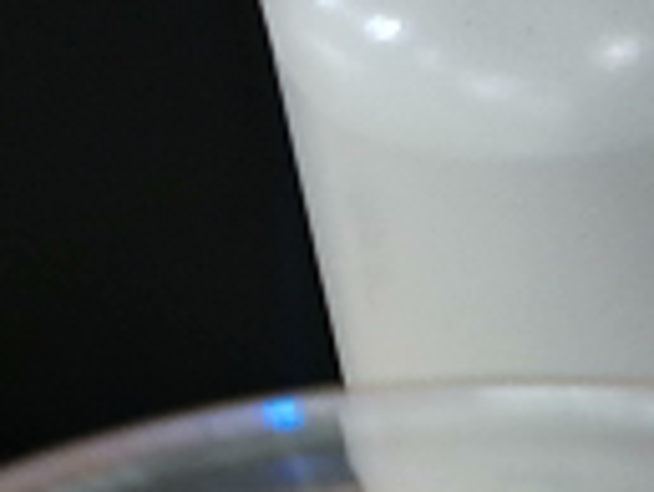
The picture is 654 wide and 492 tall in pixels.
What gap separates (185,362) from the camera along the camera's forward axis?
1.975 ft

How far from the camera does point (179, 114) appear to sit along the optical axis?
1.855 ft

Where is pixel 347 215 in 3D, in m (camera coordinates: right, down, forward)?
(0.003, -0.005, 0.263)

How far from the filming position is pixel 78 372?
59.9cm

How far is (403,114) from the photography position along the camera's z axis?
0.801 feet

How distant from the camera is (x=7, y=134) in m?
0.56

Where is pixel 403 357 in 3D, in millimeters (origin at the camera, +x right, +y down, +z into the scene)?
(13, 19, 265)

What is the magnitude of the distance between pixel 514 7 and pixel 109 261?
1.205 ft

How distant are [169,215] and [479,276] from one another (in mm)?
342

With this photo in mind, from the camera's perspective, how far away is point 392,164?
249 mm

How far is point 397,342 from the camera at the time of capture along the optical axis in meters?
0.27

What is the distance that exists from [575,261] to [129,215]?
356mm

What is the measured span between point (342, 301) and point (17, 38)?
30.4cm

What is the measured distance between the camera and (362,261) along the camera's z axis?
265 millimetres

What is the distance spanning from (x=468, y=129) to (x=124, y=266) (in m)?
0.36

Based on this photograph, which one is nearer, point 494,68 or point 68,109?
point 494,68

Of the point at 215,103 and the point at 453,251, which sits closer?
the point at 453,251

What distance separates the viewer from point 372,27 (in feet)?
0.80

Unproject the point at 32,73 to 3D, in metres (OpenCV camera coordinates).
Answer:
(-0.104, -0.061, 0.553)

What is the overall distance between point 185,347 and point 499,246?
14.45 inches

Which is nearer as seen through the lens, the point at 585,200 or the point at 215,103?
the point at 585,200
